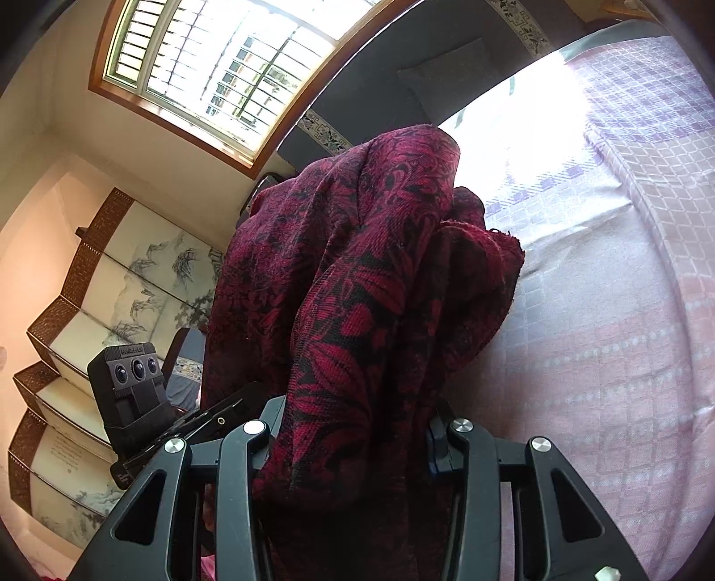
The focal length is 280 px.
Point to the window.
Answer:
[214,75]

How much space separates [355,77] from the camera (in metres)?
0.876

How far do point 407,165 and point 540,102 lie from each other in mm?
264

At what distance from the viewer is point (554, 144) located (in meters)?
0.160

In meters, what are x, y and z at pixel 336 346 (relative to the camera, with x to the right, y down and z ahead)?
(-0.005, 0.013, 0.076)

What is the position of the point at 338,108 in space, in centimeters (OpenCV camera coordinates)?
(-8.2, -88.1, 102.3)

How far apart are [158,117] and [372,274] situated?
2.144 metres

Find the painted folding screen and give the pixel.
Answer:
(111, 291)

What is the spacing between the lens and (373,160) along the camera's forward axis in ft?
0.361

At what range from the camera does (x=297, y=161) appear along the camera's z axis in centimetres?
129.5

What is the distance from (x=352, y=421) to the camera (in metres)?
0.073

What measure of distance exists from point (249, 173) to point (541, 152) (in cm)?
181.2

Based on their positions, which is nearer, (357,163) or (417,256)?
(417,256)

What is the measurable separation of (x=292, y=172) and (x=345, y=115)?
591 millimetres

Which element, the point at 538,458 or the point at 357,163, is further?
the point at 357,163

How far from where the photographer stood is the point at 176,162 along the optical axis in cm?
146.9

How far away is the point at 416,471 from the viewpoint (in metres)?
0.082

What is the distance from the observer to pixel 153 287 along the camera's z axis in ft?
5.613

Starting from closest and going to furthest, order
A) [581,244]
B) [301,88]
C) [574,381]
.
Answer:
[574,381], [581,244], [301,88]
